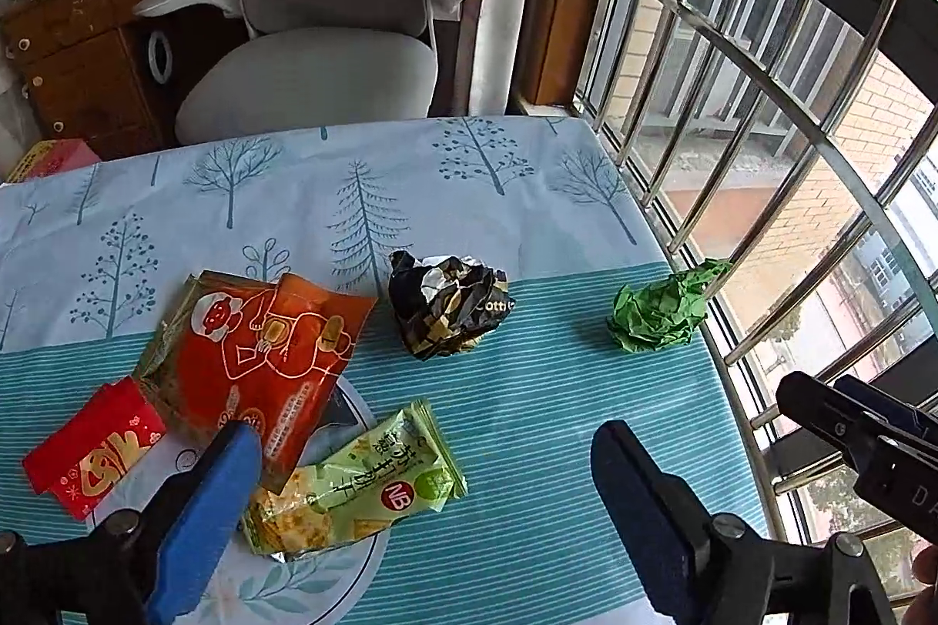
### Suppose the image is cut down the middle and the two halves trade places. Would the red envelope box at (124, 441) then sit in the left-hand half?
no

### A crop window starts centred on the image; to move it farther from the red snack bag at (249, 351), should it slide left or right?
right

